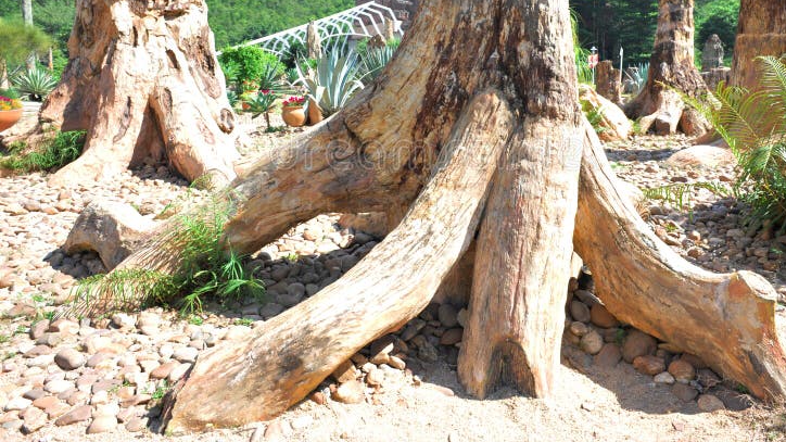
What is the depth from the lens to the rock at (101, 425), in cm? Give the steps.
Opposite edges: (87, 427), (117, 423)
Actual span across the line of sight ≈ 9.2 cm
Span in the image = √((117 − 87)² + (427 − 423)²) = 30 px
Focal length ≈ 570 px
Depth = focal length × actual span ÷ span in the image = 570 × 9.2 ÷ 30 = 174.8 cm
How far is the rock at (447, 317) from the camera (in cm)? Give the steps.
Opposite edges: (448, 303), (448, 328)
Actual span across the line of sight ≈ 10.2 cm
Span in the image = 328 − 303 = 25 px
Depth = focal length × actual span ÷ span in the image = 570 × 10.2 ÷ 25 = 232.6 cm
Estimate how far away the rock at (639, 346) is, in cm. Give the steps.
Opposite edges: (622, 346), (656, 346)
Actual span across the line of sight ≈ 13.8 cm
Span in the image = 656 − 622 = 34 px
Depth = focal length × actual span ÷ span in the image = 570 × 13.8 ÷ 34 = 231.4 cm
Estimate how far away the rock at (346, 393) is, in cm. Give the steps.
Opposite edges: (331, 393), (364, 393)
Actual span across the line of sight ≈ 10.9 cm
Span in the image = 364 − 331 = 33 px
Depth = focal length × actual span ÷ span in the image = 570 × 10.9 ÷ 33 = 188.3 cm
